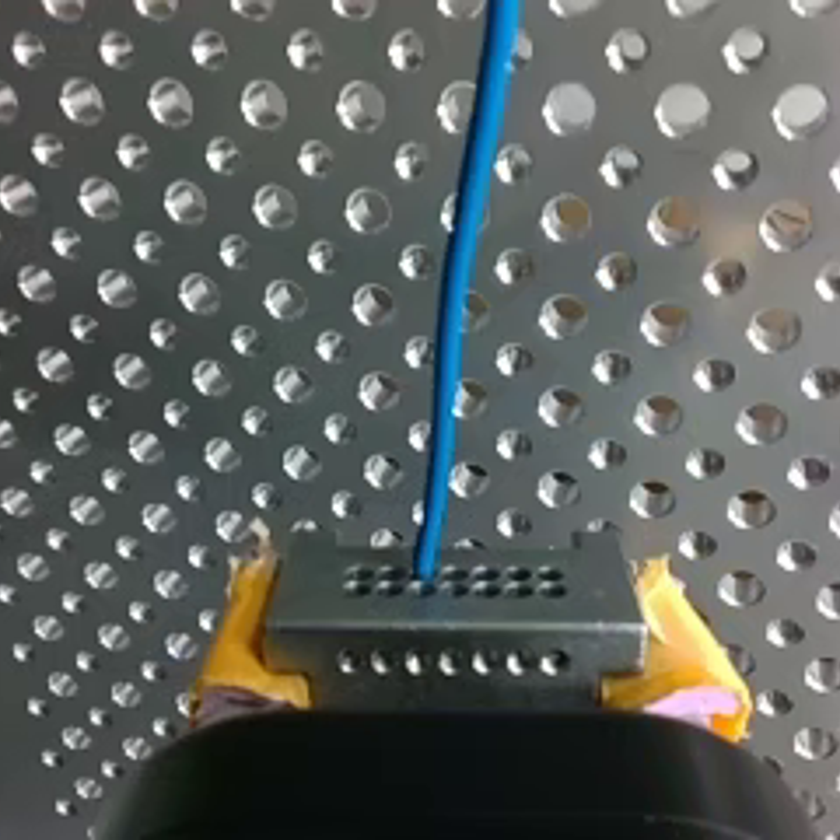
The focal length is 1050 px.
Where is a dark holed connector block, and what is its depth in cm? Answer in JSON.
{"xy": [502, 635], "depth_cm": 11.4}
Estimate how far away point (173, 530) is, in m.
0.263
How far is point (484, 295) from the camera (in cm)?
21.3
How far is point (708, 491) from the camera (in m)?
0.220
